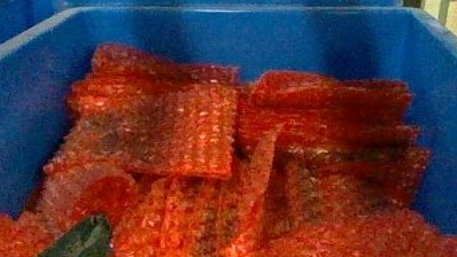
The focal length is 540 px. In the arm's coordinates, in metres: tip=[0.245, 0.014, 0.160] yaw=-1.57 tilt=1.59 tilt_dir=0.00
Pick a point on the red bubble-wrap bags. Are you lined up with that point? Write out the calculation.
Red bubble-wrap bags: pixel (184, 138)
Going straight down, the gripper lands: below the image
Gap right in the image ≈ -0.078 m
Gap up in the image ≈ 0.261 m
Image right, in the arm's axes = (cos(yaw), sin(yaw)) = (cos(-1.57), sin(-1.57)) = (0.001, -1.000)
Image up, in the arm's axes = (-sin(yaw), cos(yaw)) = (1.000, 0.001)
Move = gap right × image right + gap up × image up = -0.078 × (0.001, -1.000) + 0.261 × (1.000, 0.001) = (0.261, 0.078) m
New position = tip + move = (0.245, 0.014) + (0.261, 0.078) = (0.506, 0.092) m
Distance to move = √(0.261² + 0.078²) = 0.272 m
Lined up (within 0.02 m)? 0.272 ≥ 0.02, so no
